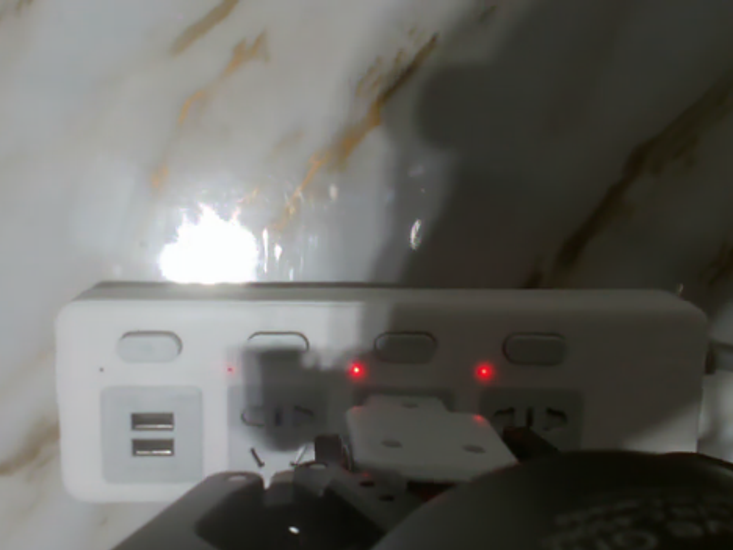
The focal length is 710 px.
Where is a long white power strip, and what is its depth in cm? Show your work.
Position in the image: (212, 373)
Opposite edges: (58, 392), (700, 392)
Apparent size = 700 - 58 = 642 px
Real size ~ 18.4 cm
Distance = focal length * real size / apparent size = 710 * 18.4 / 642 = 20.3 cm
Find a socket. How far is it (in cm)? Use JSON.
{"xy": [542, 409], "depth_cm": 20.5}
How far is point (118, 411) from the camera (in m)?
0.204
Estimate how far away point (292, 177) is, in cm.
25.5
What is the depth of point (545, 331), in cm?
20.3
